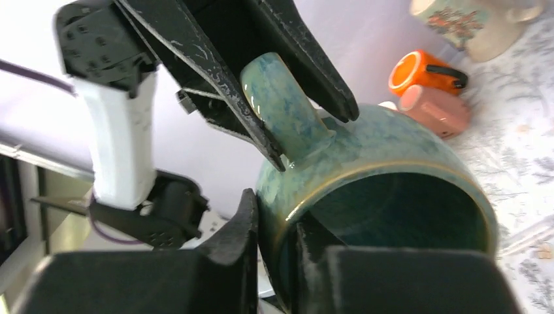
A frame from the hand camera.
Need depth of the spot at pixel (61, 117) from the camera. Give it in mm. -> 647
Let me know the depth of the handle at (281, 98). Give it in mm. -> 99
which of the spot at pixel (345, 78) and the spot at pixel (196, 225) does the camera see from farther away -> spot at pixel (345, 78)
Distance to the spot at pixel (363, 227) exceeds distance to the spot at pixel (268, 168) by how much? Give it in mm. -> 40
